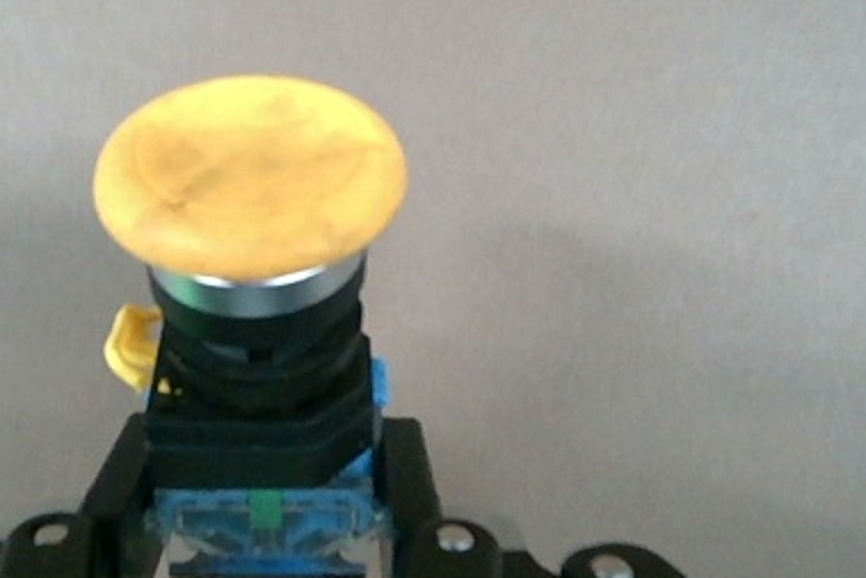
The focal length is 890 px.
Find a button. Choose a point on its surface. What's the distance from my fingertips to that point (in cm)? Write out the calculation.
Where the fingertips would meet: at (273, 502), depth ≈ 16.4 cm
Button: at (257, 215), depth ≈ 9.9 cm
Ahead = object depth − fingertip depth = 9.9 − 16.4 = -6.5 cm
Right of the fingertips ≈ 0.2 cm
Down from the fingertips ≈ -5.7 cm
Total distance = √(ahead² + right² + down²) = √((-6.5)² + 0.2² + (-5.7)²) = 8.6 cm
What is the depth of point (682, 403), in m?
0.207
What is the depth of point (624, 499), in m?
0.208
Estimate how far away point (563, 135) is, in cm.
21.4
